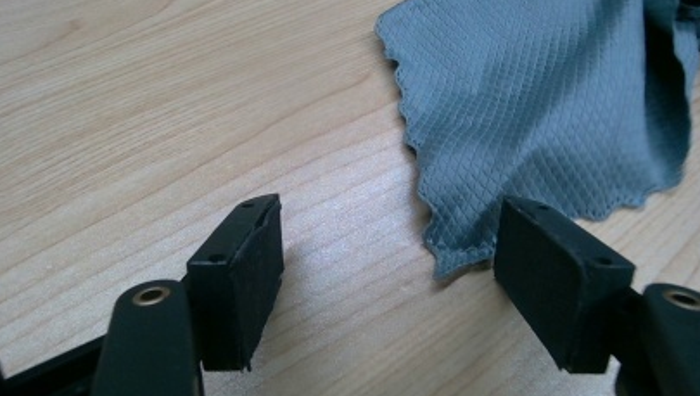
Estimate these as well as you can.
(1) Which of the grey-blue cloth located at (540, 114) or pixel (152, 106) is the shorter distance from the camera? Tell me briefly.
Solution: Going with the grey-blue cloth located at (540, 114).
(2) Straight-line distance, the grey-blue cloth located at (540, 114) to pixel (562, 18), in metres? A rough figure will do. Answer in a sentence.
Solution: They're about 0.06 m apart.
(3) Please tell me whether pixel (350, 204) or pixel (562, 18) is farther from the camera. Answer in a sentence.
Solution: That's pixel (562, 18).
